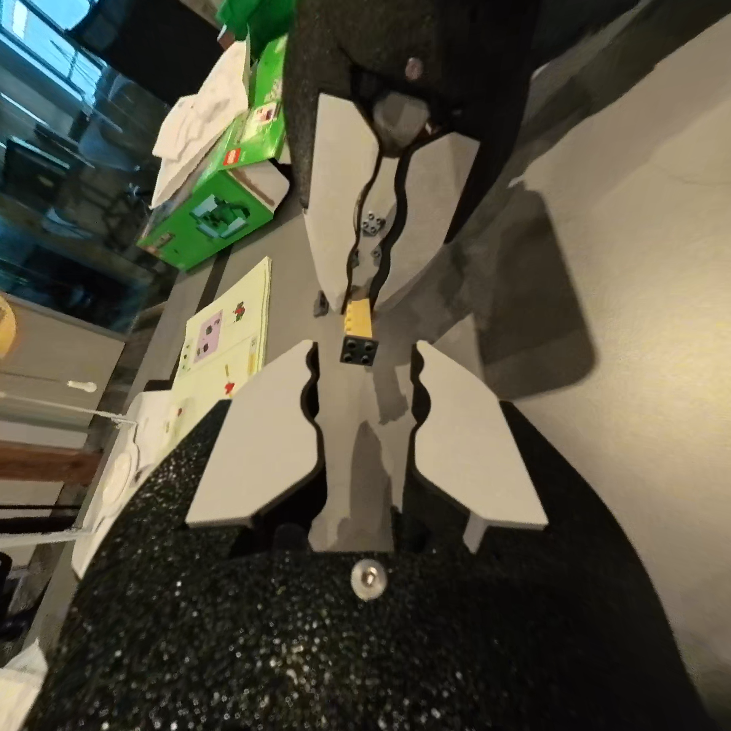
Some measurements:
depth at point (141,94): 2730 millimetres
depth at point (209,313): 405 millimetres
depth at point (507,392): 153 millimetres
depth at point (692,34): 157 millimetres
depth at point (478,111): 120 millimetres
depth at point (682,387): 116 millimetres
